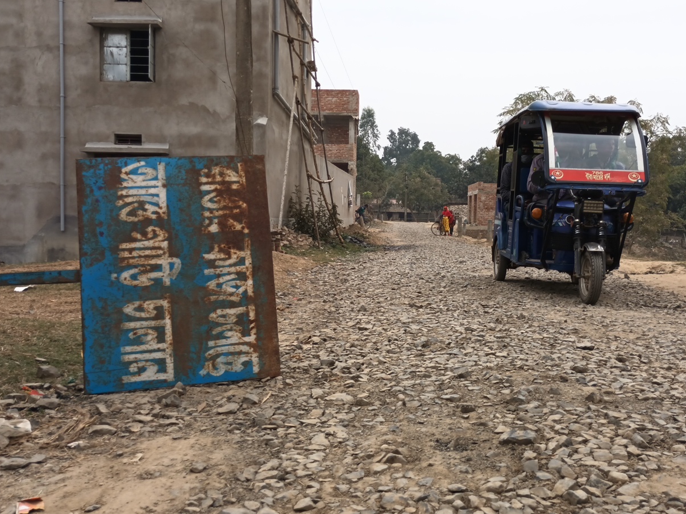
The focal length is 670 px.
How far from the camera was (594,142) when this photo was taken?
910 cm

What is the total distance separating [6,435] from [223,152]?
12053 mm

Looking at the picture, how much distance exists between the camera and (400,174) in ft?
253

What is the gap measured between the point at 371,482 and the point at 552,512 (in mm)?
841

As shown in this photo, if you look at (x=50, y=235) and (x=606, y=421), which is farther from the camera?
(x=50, y=235)

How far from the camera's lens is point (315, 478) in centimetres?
331

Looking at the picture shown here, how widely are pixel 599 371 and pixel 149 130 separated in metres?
13.0

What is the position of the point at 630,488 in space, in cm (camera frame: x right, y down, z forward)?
(132, 106, 304)

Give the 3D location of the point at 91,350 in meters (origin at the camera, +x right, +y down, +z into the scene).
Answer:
(-1.73, 0.65, 4.70)

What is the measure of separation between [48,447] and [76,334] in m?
3.11

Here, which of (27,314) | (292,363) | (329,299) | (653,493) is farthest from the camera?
(329,299)

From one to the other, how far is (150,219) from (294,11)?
1586 centimetres

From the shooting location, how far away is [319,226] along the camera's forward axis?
19586 millimetres

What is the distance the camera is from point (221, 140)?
15.7 m

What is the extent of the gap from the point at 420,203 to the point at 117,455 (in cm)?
7340

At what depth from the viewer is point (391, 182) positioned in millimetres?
76700

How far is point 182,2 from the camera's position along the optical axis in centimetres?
1552

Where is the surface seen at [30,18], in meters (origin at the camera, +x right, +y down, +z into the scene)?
(-7.12, -5.46, 15.51)

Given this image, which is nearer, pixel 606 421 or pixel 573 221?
pixel 606 421

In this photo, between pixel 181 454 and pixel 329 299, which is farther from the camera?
pixel 329 299

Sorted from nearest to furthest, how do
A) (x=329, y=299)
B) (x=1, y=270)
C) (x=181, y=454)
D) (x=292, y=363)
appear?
(x=181, y=454)
(x=292, y=363)
(x=329, y=299)
(x=1, y=270)

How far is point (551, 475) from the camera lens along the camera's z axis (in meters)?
3.21

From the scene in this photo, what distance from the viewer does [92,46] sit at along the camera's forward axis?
1552cm
